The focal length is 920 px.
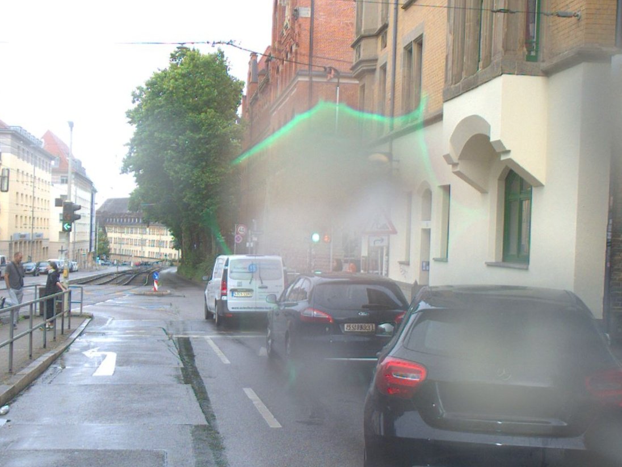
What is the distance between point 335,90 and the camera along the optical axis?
5377 cm

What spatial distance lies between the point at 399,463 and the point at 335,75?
4897 cm

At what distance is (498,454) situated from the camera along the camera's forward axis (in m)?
5.50

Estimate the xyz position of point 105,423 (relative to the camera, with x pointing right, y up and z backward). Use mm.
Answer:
(-2076, -1826, -9070)

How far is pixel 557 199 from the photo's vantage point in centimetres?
1635

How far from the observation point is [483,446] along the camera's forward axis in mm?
5517

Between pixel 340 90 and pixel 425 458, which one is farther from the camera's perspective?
pixel 340 90

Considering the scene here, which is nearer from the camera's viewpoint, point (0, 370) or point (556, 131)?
point (0, 370)

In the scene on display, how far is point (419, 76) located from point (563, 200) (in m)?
10.8

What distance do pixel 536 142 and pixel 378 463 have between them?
12.0 m

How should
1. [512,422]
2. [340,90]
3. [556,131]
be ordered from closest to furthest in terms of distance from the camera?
[512,422], [556,131], [340,90]

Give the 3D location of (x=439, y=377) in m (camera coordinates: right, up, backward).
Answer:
(0.78, -0.84, -5.66)

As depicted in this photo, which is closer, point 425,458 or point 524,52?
point 425,458

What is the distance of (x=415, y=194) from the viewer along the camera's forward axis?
25.4 meters

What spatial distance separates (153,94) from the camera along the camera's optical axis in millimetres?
79252

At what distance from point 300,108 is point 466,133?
115 ft

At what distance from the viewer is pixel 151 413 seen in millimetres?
9444

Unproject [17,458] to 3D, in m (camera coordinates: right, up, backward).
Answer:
(-2.32, -1.70, -7.07)

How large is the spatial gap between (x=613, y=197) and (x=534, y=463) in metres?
10.8

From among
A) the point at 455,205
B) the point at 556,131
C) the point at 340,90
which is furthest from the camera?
the point at 340,90

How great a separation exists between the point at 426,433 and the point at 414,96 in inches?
836

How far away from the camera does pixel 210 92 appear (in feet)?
255

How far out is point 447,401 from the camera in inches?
221
